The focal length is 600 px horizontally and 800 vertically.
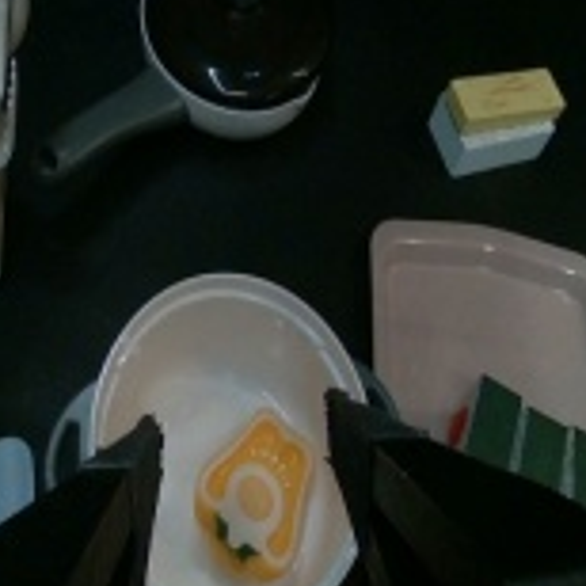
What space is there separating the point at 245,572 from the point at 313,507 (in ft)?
0.130

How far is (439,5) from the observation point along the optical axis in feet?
1.570

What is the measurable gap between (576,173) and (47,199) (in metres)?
0.353

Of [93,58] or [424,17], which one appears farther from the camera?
[424,17]

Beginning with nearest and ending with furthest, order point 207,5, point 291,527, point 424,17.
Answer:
point 291,527
point 207,5
point 424,17

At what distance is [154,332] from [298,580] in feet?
0.329

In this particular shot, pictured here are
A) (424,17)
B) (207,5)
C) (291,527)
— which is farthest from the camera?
(424,17)

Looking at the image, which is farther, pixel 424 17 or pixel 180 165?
pixel 424 17

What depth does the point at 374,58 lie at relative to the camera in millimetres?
439

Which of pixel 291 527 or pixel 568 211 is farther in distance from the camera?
pixel 568 211

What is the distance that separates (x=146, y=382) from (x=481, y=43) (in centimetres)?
34.0

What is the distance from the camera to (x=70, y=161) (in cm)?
29.6

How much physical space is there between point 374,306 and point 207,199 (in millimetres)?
108

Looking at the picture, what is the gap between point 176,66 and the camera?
34.0cm

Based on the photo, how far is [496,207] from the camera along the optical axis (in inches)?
16.09

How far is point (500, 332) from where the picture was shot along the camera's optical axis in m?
0.366

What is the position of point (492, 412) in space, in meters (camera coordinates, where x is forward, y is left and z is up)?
(0.294, -0.095, -0.044)

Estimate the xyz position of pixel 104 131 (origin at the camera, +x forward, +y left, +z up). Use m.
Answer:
(0.313, 0.100, 0.065)

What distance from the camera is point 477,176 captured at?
41.6cm

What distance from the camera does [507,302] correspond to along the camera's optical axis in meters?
0.376

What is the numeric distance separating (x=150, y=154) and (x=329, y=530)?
20.1cm

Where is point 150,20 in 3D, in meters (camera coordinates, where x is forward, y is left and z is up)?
(0.347, 0.083, 0.119)

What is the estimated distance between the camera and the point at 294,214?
36.6 cm
